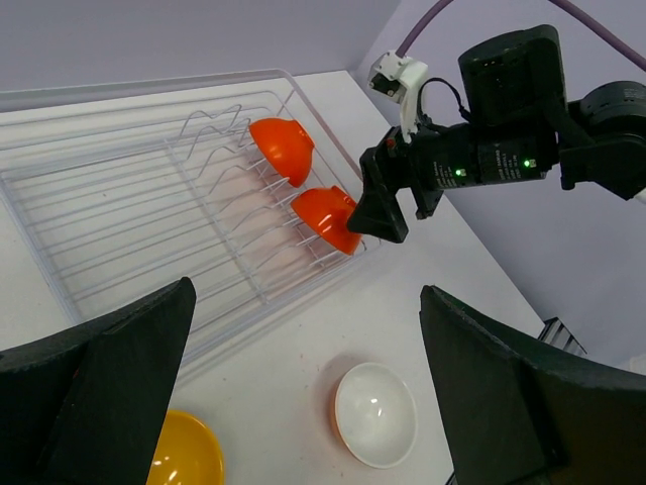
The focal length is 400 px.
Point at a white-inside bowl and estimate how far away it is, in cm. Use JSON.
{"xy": [375, 413], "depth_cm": 52.0}
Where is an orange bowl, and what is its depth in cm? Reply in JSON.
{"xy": [284, 141], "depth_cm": 53.0}
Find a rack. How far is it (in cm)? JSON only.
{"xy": [133, 194], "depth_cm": 50.5}
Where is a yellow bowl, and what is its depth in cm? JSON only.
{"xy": [187, 459], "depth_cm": 36.8}
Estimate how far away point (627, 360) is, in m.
0.763
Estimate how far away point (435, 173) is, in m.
0.370
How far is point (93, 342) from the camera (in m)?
0.087
